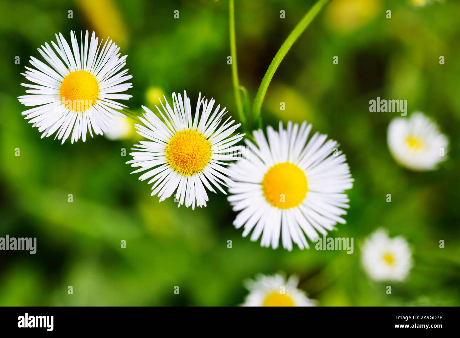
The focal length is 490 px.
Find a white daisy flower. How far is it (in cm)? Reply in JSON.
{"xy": [289, 186], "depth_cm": 7.2}
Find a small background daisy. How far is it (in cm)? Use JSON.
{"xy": [276, 292], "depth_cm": 10.1}
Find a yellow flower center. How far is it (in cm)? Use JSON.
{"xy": [188, 152], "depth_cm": 6.9}
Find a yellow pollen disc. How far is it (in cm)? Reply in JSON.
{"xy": [285, 186], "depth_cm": 7.2}
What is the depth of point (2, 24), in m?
0.108
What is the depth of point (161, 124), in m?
0.069
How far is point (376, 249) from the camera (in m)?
0.108
